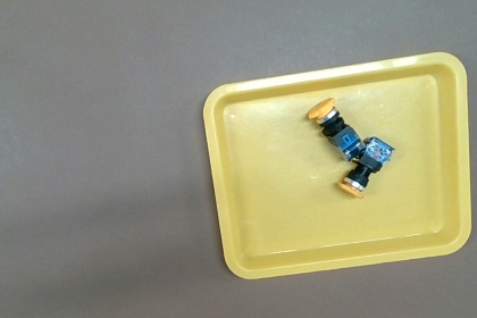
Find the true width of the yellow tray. 33.4 centimeters
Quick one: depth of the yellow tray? 61.7 centimeters
